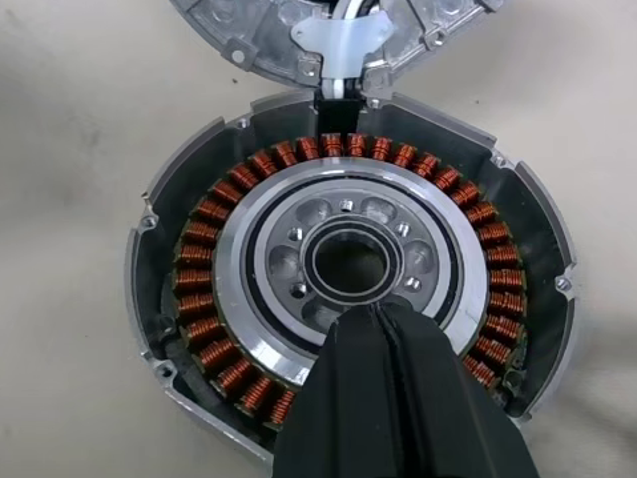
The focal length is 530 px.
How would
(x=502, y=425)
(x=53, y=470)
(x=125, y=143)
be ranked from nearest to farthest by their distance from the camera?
(x=502, y=425)
(x=53, y=470)
(x=125, y=143)

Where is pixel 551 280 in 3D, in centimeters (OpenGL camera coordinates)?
(4.9, -0.9, -11.1)

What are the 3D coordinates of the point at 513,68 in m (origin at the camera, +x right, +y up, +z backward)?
(0.064, 0.055, -0.175)

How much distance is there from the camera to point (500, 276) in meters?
0.114

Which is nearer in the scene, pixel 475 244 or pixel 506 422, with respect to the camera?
pixel 506 422

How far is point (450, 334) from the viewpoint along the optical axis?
105mm

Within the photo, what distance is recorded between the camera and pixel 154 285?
109 millimetres

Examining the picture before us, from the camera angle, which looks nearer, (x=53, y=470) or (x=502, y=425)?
(x=502, y=425)

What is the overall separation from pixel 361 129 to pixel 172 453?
88 millimetres

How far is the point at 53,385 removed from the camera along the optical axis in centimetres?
11.8

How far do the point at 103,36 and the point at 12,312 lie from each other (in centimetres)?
9.8

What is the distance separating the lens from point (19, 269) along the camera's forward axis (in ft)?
0.432

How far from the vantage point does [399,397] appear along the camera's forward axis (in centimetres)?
6.8

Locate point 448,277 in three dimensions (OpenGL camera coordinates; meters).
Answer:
(0.027, -0.008, -0.111)

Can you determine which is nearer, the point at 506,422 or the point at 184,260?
the point at 506,422

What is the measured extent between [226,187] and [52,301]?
5.2 cm

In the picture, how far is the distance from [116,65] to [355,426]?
0.487 ft

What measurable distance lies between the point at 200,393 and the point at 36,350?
0.049m

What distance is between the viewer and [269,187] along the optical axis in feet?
0.399

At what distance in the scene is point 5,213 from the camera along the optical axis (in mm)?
140

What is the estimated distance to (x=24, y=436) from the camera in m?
0.112

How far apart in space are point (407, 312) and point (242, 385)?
0.116 ft

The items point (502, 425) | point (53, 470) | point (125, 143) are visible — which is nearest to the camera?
point (502, 425)
